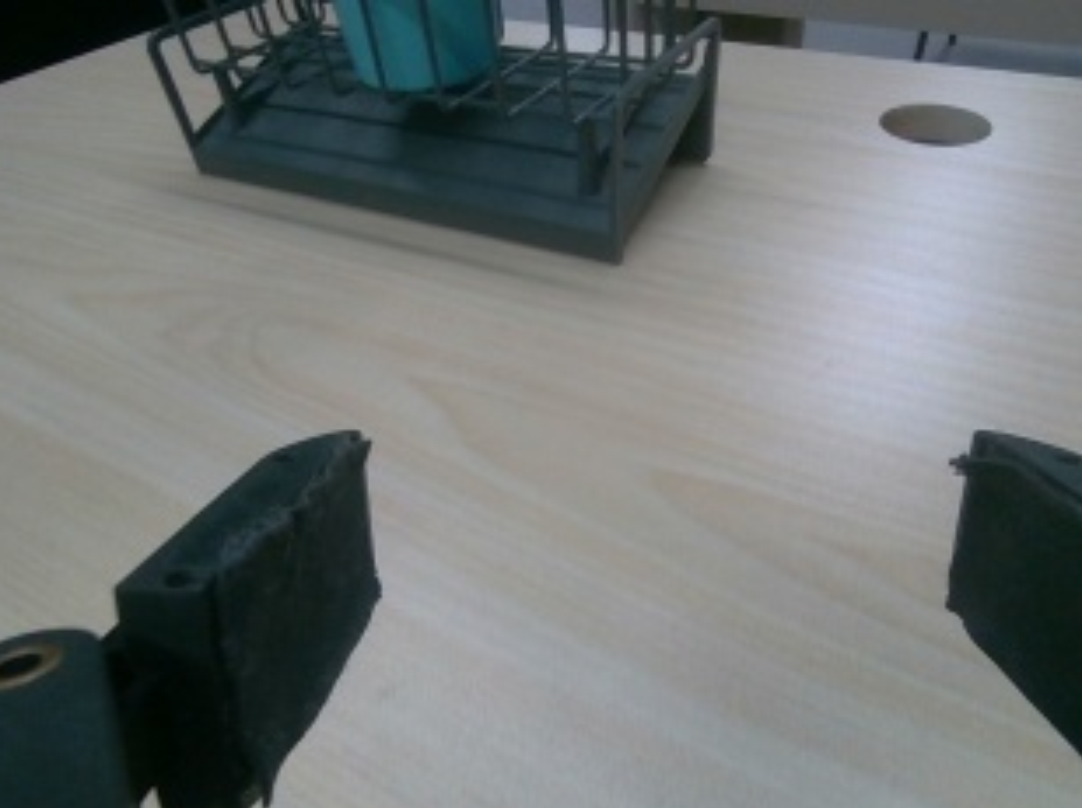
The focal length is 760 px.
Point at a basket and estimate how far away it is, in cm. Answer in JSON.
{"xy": [446, 148], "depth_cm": 32.3}
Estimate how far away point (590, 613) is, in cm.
18.0
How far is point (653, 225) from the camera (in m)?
0.308
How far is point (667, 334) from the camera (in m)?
0.256
